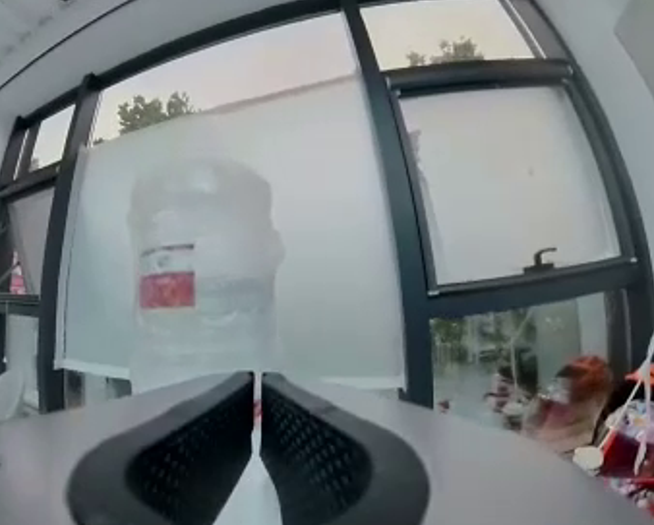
how far away is the point at (60,86) from the bottle at pixel (194,266)
Answer:
The bottle at pixel (194,266) and the point at (60,86) sit about 218.8 cm from each other.
Compared with the point at (12,258), is the point at (227,256) farther from the camera?
Answer:
no
Estimate depth: the bottle at pixel (194,266).
Answer:
The bottle at pixel (194,266) has a depth from the camera of 41.1 cm.
i need the depth for the point at (91,359)
Answer:
From the lens, the point at (91,359) is about 109.3 cm away.
The point at (227,256) and the point at (12,258): distance?
Answer:
The point at (12,258) lies at a distance from the point at (227,256) of about 213.4 cm.
What is the distance between the camera and the point at (74,262)?
Answer:
The camera is separated from the point at (74,262) by 117.7 cm.
